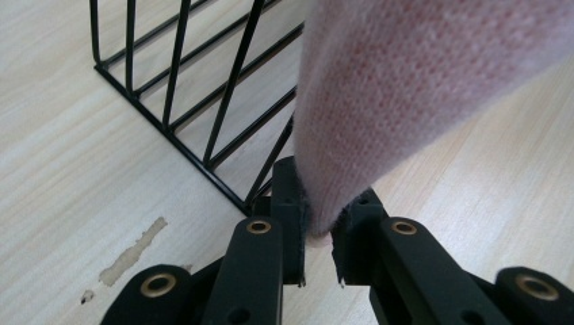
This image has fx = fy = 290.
Q1. Range to the point at (217, 149) (m)?
A1. 0.170

Q2. From the camera, how far is the point at (156, 12) (m)?
A2. 0.204

Q3. Find which of the point at (131, 19) and the point at (494, 119) lies farther from the camera.
A3. point at (494, 119)

Q4. Find the distance between the point at (165, 184) and the camera. (Unit: m)
A4. 0.160

Q5. What's the depth of the point at (465, 245) in this frame (m)?
A5. 0.163

Q6. How far away does the point at (107, 83) sit from the point where this was shot (m)?
A6. 0.180

